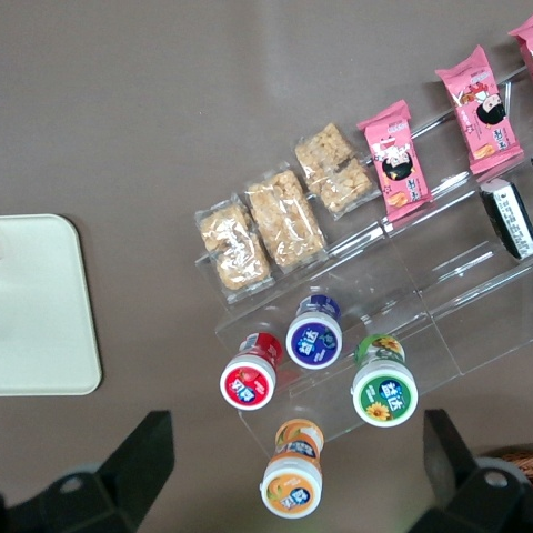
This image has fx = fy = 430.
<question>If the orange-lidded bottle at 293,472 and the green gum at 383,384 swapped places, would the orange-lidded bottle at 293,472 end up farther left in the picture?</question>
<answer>No</answer>
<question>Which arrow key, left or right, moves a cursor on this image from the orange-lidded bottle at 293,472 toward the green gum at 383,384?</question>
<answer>Right</answer>
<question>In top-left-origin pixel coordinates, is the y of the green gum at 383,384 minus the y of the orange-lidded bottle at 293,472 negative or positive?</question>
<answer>Negative</answer>
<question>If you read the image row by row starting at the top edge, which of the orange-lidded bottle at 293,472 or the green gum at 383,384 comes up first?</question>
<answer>The green gum</answer>
